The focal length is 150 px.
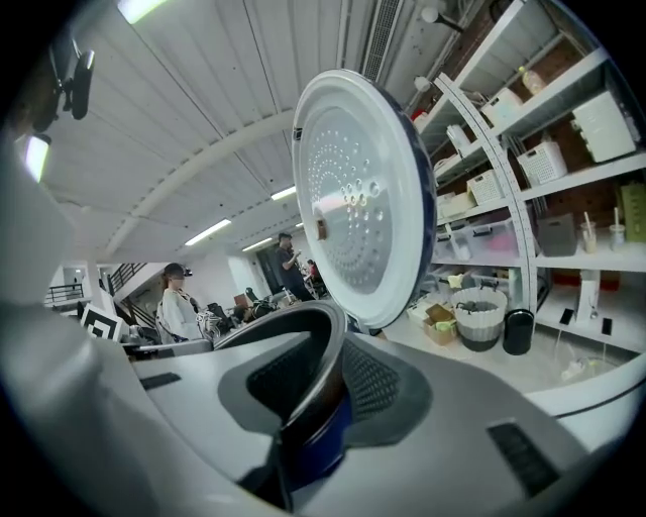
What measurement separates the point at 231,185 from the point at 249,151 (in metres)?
0.791

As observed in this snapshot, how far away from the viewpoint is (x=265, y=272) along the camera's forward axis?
521.9 centimetres

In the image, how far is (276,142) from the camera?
1.824 metres

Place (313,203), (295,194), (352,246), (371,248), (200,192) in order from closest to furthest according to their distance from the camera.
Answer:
(371,248)
(352,246)
(313,203)
(200,192)
(295,194)

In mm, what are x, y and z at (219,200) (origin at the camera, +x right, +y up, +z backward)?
(-2083, 1157, -2486)

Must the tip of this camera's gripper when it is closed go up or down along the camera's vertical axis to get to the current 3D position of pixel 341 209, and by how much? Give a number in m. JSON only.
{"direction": "up", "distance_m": 0.109}

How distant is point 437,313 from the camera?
127.4 centimetres

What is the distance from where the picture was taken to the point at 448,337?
3.386 ft

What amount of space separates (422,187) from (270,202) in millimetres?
3964

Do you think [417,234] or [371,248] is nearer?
[417,234]

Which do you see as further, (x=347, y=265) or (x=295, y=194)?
(x=295, y=194)

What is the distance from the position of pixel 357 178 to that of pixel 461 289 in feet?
5.405

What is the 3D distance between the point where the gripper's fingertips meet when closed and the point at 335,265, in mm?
137

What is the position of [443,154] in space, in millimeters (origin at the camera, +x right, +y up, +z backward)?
(1420, 1284, -1367)

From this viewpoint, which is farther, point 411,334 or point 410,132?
point 411,334

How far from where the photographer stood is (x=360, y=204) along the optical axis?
0.124 m

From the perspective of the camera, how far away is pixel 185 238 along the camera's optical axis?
3028 mm

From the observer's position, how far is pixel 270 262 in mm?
5209

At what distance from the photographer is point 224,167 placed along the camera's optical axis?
1.802 meters

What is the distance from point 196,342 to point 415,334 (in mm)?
1795

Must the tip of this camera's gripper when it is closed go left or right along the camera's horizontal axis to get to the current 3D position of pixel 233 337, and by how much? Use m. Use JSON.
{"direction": "left", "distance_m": 0.151}

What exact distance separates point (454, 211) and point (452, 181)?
842mm

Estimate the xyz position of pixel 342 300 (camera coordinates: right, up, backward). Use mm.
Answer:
(22, -56, -208)

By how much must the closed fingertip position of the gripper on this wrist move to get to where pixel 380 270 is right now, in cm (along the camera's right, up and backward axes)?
(5.3, 4.4, -2.1)

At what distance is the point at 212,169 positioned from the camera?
5.596 feet

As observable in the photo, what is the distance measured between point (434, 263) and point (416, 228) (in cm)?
193.1

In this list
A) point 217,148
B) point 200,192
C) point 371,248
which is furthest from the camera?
point 200,192
